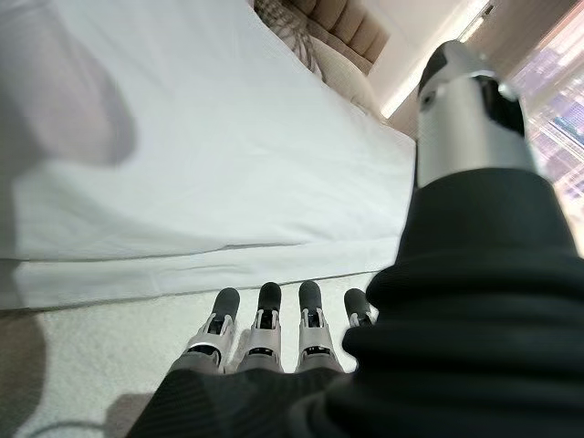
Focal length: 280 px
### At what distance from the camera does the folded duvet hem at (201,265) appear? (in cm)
24.4

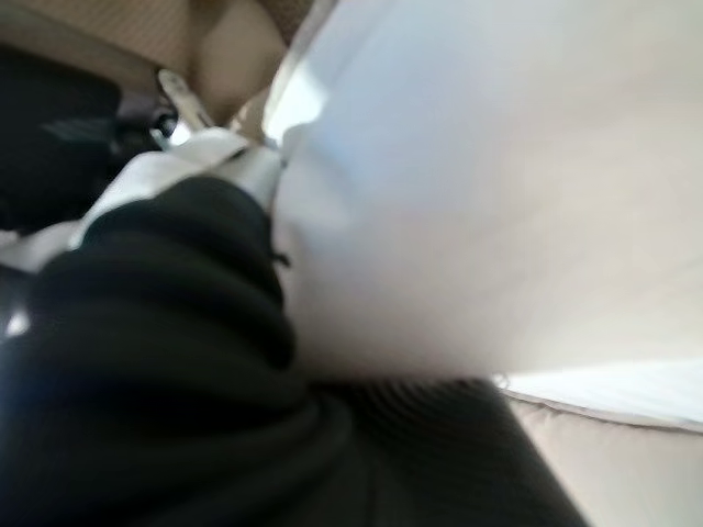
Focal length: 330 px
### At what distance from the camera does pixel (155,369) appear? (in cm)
4.8

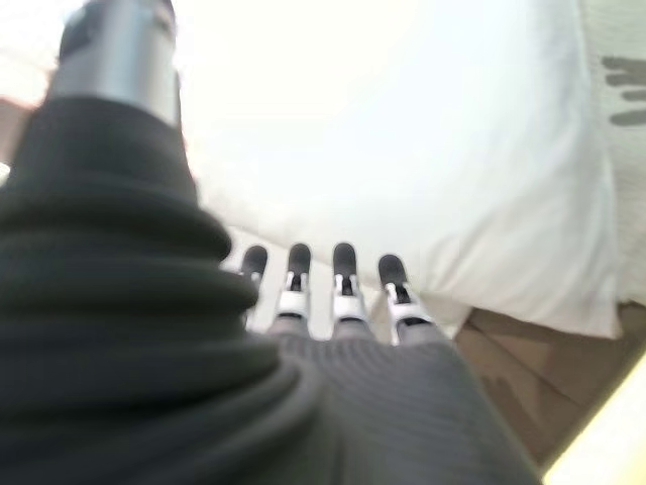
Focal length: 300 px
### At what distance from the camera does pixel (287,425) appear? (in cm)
5.4

